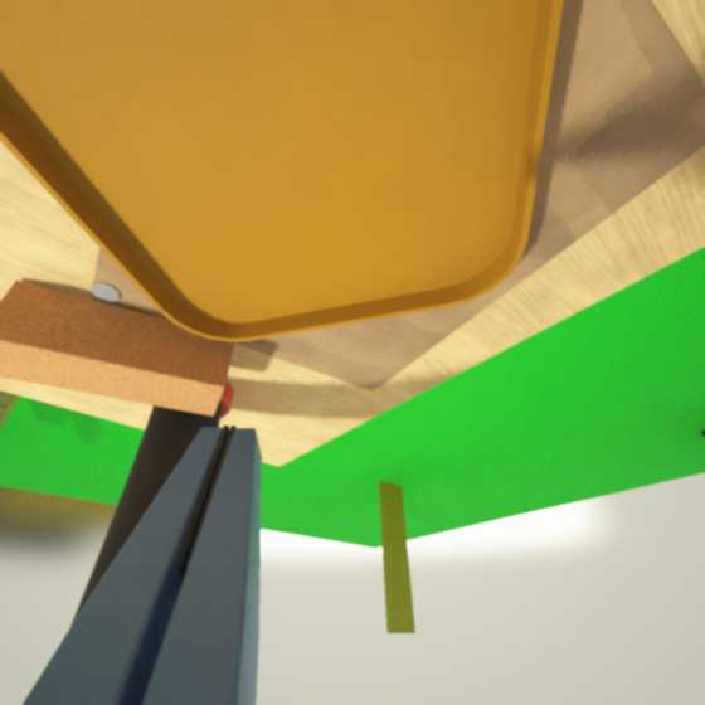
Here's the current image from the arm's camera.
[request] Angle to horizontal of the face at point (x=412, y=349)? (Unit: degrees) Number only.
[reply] 0
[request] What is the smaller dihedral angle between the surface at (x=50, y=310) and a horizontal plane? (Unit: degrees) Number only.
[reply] 90
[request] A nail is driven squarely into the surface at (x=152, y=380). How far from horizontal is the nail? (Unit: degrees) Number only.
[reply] 90
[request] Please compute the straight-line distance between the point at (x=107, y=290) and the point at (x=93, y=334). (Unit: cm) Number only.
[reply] 3.8
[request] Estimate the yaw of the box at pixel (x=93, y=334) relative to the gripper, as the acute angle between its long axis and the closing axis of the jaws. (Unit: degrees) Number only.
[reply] 24
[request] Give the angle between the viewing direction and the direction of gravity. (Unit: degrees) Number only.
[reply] 53
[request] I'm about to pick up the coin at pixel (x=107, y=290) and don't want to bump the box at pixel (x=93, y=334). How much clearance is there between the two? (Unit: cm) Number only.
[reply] 0.4
